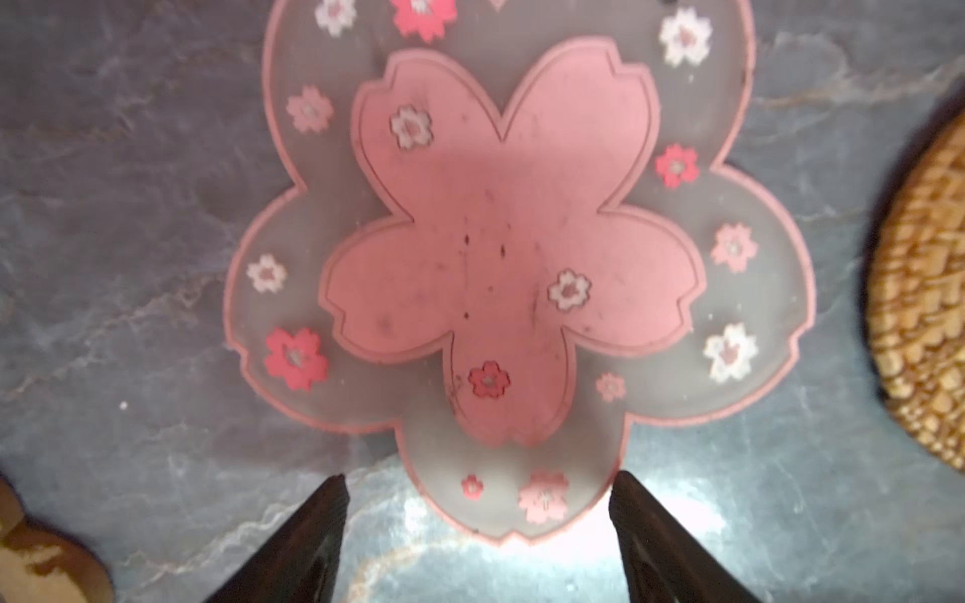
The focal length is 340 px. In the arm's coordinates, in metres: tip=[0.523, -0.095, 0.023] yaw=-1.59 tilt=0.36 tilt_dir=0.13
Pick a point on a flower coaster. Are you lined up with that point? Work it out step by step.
Flower coaster: pixel (517, 273)
Going straight down, the gripper lands at: (477, 480)
Error right in the picture ≈ 0.011 m
Error up in the picture ≈ 0.057 m
Picture right, in the arm's axes = (cos(yaw), sin(yaw)) = (cos(-1.59), sin(-1.59)) = (-0.019, -1.000)
Picture up, in the arm's axes = (-sin(yaw), cos(yaw)) = (1.000, -0.019)
Move = error right × picture right + error up × picture up = 0.011 × (-0.019, -1.000) + 0.057 × (1.000, -0.019) = (0.057, -0.012) m
Target = tip + move = (0.523, -0.095) + (0.057, -0.012) = (0.580, -0.107) m
Distance to move = √(0.057² + (-0.012)²) = 0.058 m
Lined up (within 0.02 m)? 0.058 ≥ 0.02, so no
